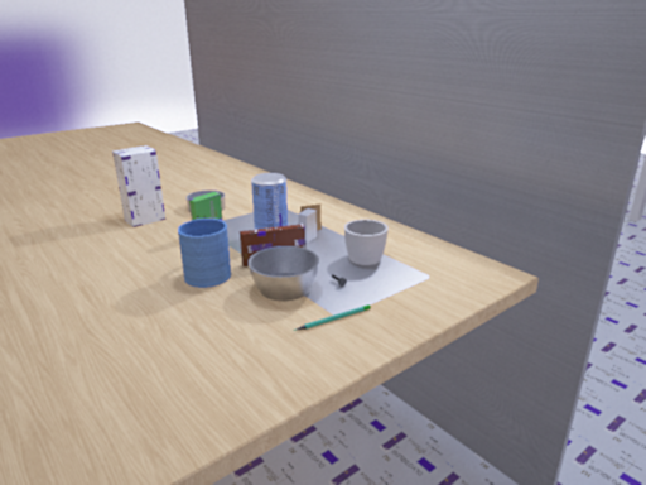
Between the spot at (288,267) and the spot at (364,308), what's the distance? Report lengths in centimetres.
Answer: 16.6 centimeters.
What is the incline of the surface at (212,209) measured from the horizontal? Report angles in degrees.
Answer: 90°.
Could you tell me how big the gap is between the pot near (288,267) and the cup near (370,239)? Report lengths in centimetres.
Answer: 8.1 centimeters.
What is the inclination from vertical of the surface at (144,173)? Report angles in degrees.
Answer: 0°.
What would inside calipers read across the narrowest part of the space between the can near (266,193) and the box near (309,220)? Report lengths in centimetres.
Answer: 2.6 centimeters.
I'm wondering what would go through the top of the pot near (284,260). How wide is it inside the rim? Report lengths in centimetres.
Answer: 10.3 centimeters.
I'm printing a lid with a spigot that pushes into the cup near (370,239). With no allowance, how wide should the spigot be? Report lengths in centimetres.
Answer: 6.9 centimeters.
